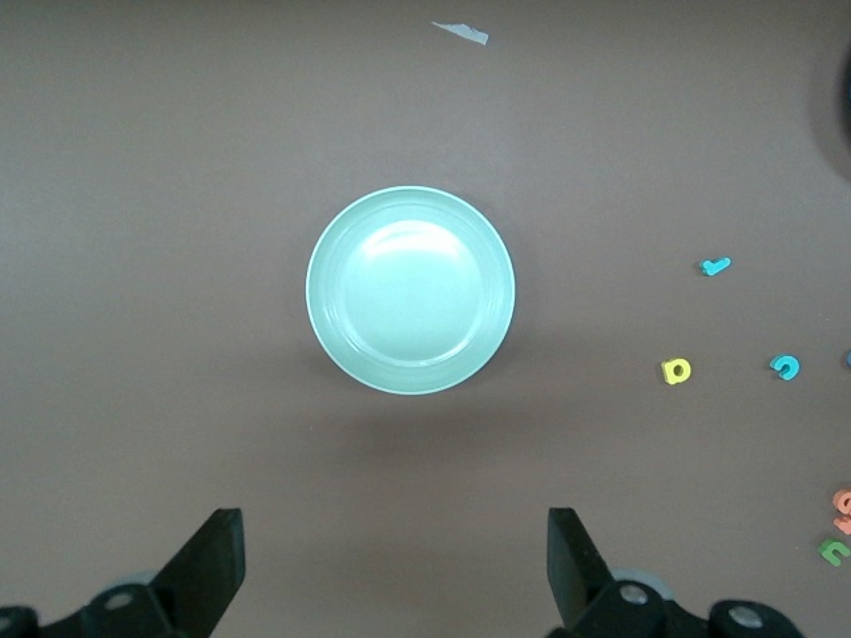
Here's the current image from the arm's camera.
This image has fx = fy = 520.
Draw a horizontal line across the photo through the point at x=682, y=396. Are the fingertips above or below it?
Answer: Below.
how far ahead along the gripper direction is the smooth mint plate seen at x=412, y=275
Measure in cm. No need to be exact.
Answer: 35 cm.
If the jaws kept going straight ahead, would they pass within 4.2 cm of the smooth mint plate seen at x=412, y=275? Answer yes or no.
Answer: No.
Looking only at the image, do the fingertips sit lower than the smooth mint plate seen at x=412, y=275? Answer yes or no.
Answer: Yes.
